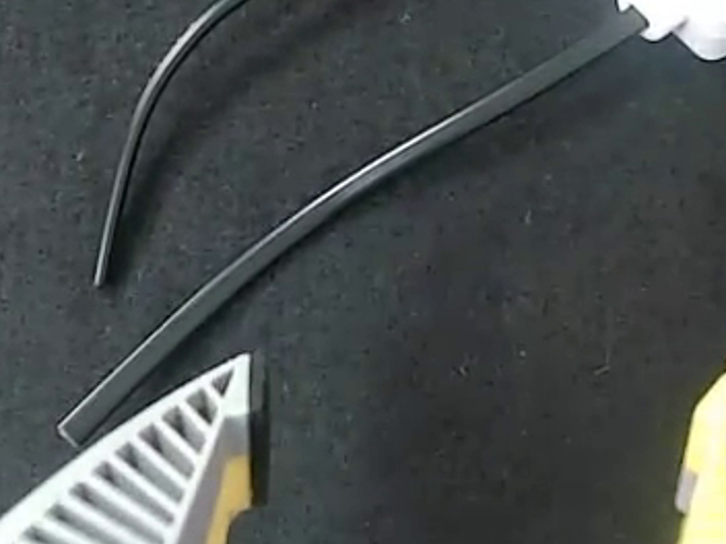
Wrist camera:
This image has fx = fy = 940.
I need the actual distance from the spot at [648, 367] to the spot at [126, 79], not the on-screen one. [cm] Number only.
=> 11.9
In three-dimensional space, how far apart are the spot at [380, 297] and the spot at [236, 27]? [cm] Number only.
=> 6.8
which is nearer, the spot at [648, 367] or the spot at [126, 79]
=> spot at [648, 367]
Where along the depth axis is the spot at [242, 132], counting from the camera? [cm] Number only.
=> 19.1
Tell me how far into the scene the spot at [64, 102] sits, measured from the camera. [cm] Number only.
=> 19.6
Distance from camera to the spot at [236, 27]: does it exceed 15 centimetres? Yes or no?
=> Yes.
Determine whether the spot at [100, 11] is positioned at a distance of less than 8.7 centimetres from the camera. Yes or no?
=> No.
